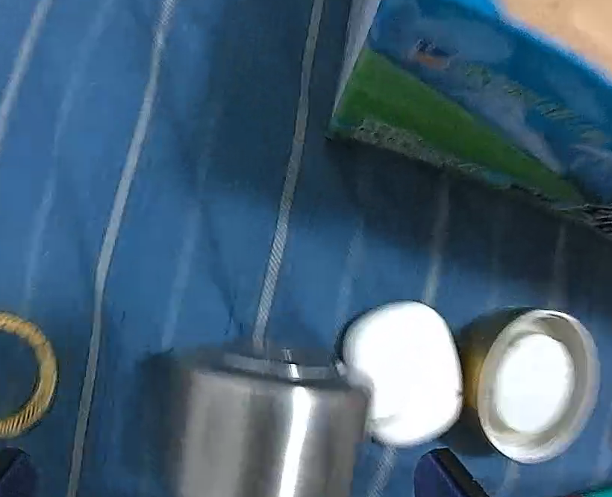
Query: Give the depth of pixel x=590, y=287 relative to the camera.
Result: 17.1cm
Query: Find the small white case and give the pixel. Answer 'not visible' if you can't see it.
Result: x=405, y=380
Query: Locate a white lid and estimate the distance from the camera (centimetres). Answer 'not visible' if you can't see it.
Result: x=528, y=384, 14.2cm
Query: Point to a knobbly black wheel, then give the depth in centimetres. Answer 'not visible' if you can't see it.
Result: not visible
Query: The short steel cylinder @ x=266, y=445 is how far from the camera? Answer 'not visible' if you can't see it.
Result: 10.5cm
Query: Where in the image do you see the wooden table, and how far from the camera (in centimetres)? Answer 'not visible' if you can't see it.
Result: not visible
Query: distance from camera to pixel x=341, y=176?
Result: 15.6cm
